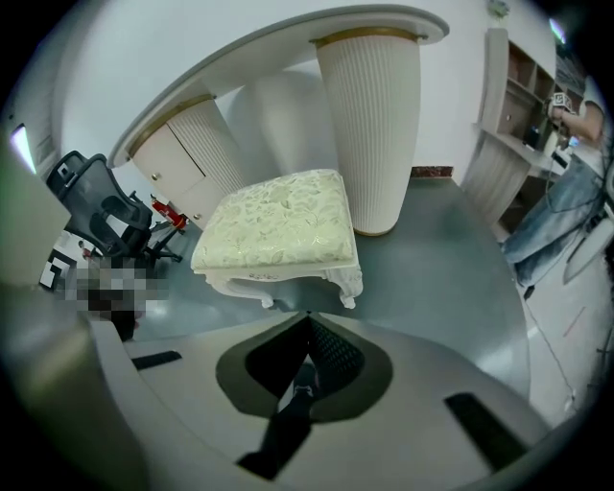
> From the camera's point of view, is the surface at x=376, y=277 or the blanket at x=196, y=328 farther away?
Can't see any blanket
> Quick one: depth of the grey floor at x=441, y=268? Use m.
Roughly 0.486 m
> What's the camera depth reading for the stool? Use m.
Roughly 0.236 m
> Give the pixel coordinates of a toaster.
Toaster not found
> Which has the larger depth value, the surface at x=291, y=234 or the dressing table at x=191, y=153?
The dressing table at x=191, y=153
